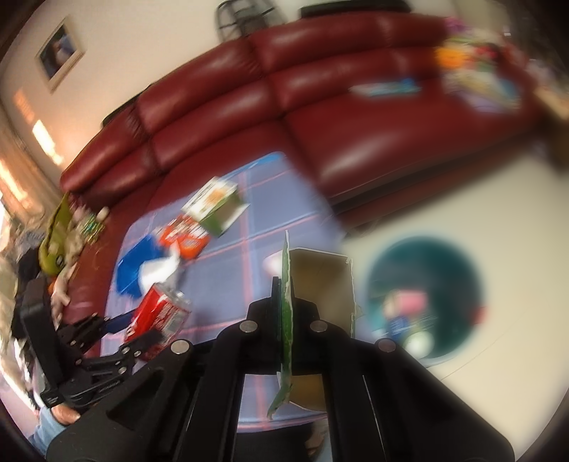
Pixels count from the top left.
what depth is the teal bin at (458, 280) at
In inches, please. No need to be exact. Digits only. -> 12
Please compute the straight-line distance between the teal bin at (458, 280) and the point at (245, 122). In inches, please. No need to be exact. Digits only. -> 40
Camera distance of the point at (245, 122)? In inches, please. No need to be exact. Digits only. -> 37
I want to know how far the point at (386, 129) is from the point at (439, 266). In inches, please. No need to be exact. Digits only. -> 18
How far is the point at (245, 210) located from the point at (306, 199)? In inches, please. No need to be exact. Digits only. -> 5
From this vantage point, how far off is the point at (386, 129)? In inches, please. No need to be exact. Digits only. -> 23
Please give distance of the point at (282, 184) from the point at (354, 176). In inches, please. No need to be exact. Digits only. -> 9
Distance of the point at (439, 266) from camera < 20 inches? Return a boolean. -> True
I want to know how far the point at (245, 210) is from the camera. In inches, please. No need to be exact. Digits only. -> 18
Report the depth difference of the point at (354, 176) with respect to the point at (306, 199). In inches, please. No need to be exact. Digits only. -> 6
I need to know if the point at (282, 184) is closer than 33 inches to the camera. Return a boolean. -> True
